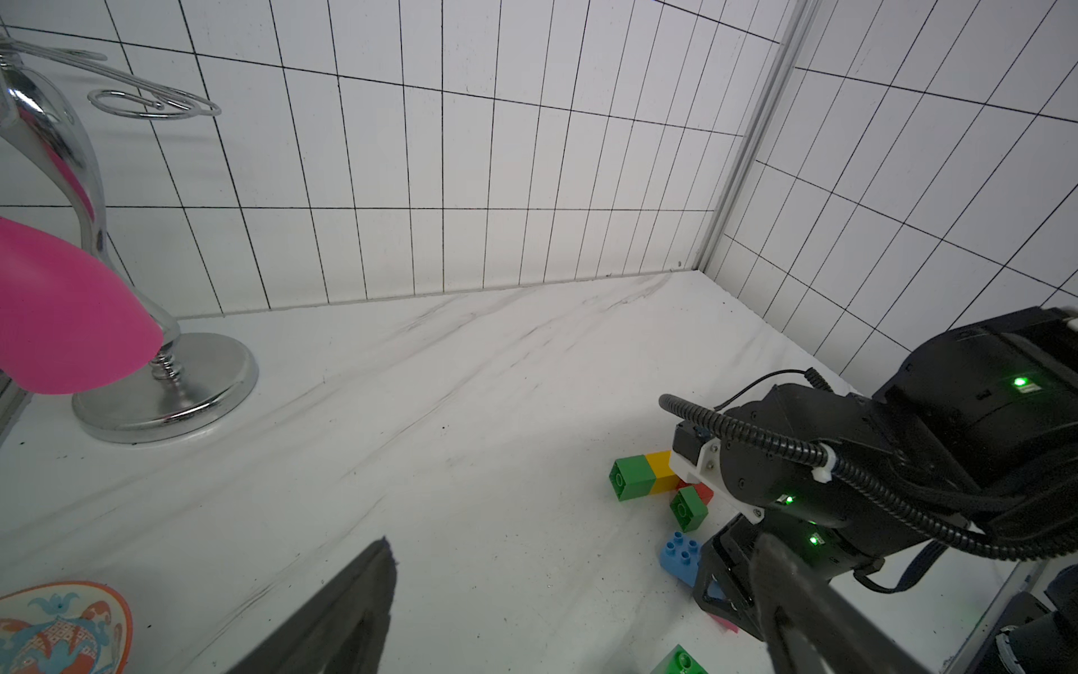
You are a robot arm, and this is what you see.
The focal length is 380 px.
Width-wise, the small green brick at [630, 473] comes in at 4.8 cm.
The small green brick at [630, 473] appears at a camera distance of 41.7 cm.
